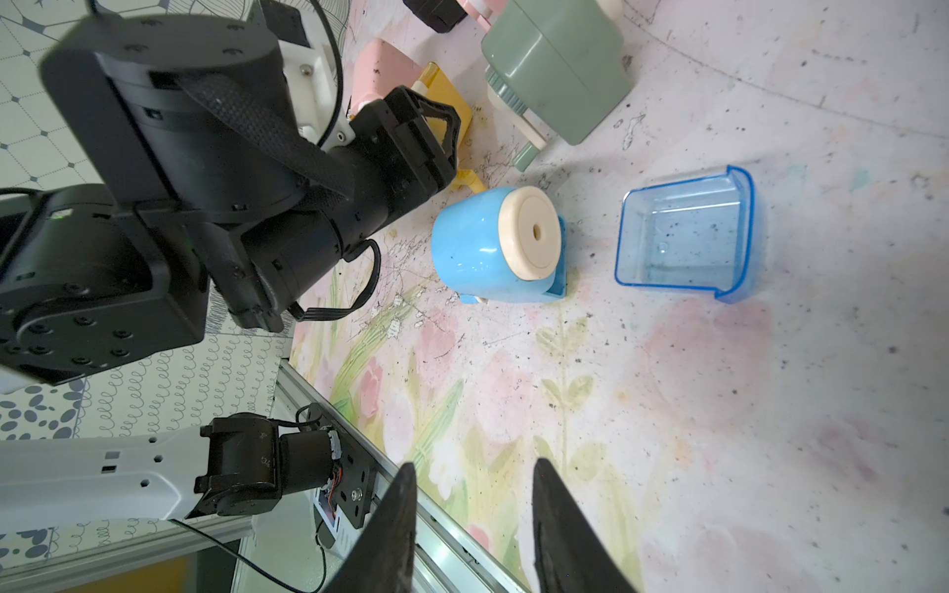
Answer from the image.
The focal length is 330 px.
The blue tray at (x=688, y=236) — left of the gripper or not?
No.
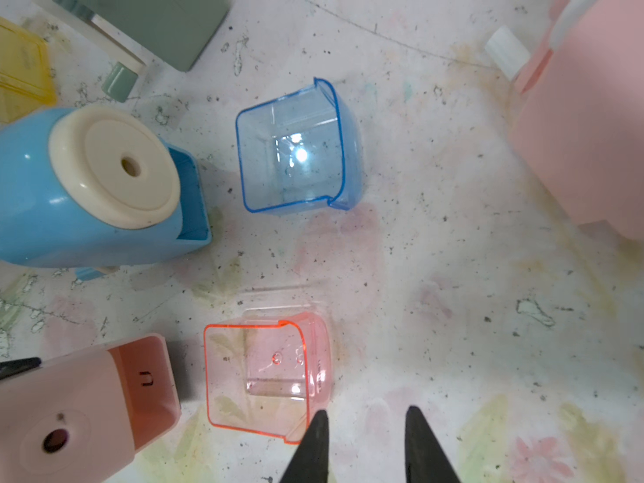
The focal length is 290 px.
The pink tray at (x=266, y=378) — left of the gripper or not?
Yes.
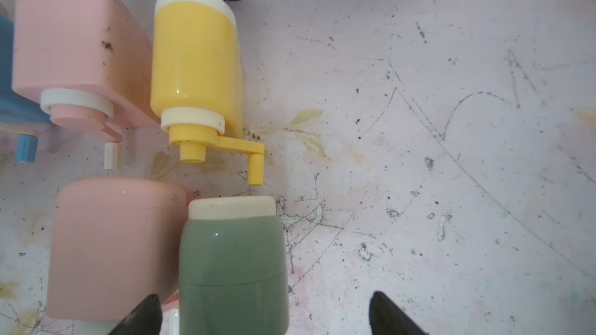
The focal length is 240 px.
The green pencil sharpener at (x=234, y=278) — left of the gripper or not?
Yes.
